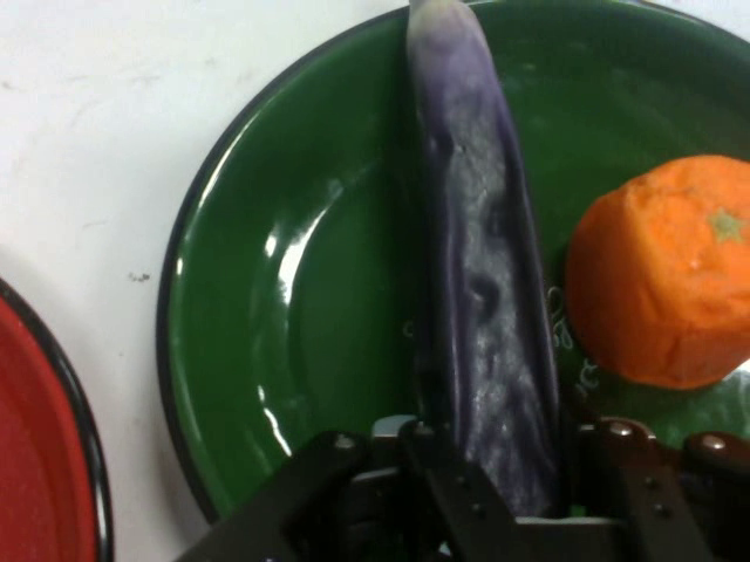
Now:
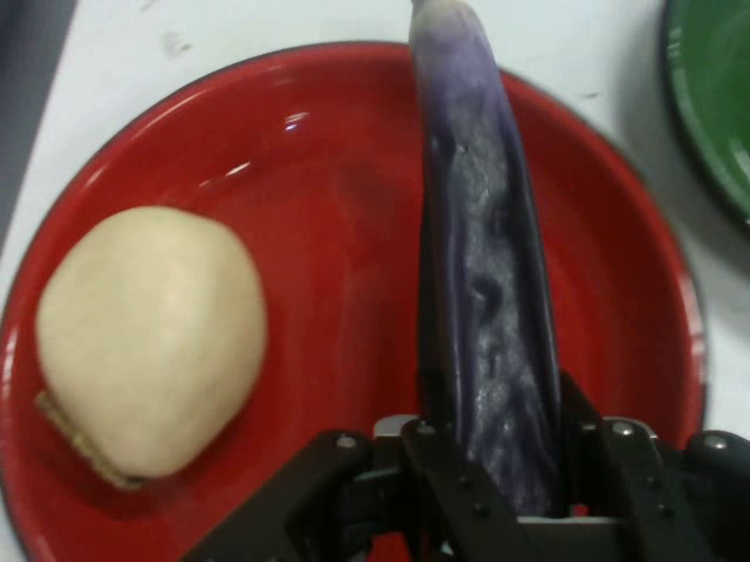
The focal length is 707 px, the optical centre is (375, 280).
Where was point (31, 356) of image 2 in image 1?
out of view
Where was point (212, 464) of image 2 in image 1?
out of view
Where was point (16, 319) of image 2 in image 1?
out of view
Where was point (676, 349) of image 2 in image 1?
out of view
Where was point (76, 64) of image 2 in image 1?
out of view
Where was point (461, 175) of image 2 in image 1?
moved
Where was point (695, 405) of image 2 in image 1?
out of view
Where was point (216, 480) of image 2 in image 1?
out of view
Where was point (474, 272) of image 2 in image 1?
moved
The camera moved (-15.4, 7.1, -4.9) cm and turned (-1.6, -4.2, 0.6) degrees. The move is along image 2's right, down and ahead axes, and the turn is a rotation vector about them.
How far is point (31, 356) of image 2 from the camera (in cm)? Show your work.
In image 1: out of view, so can't triangulate
Estimated depth ≈ 25.3 cm
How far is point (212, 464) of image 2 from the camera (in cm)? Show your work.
In image 1: out of view, so can't triangulate
Estimated depth ≈ 26.4 cm
